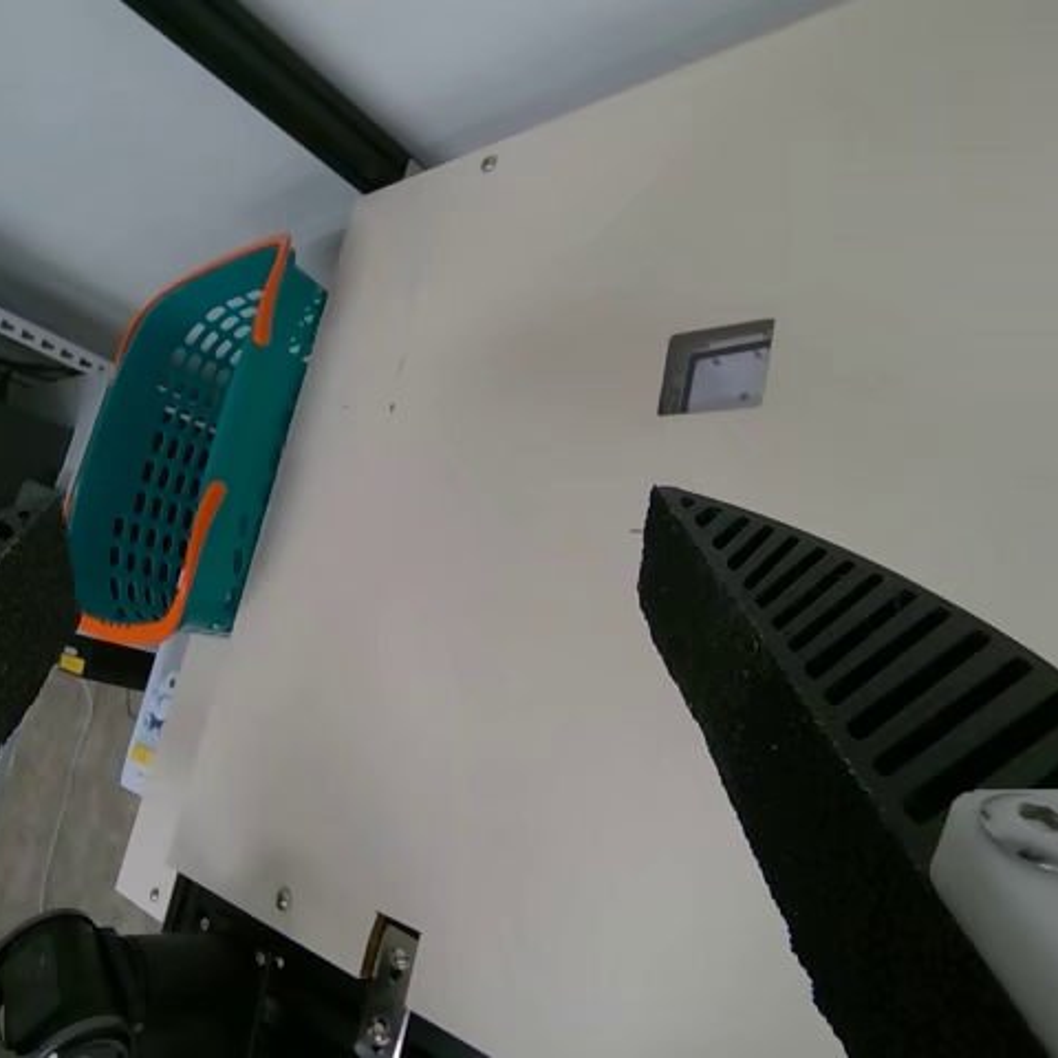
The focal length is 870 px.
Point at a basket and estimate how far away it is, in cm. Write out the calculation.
Pixel: (168, 508)
Edges: (128, 644), (240, 252)
Span in the image = √((240 − 128)² + (644 − 252)²) = 408 px
Real span ≈ 39.5 cm
Depth = focal length × real span / span in the image = 870 × 39.5 / 408 = 84.2 cm
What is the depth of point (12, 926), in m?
2.350
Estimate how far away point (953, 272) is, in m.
0.400
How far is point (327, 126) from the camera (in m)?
0.731
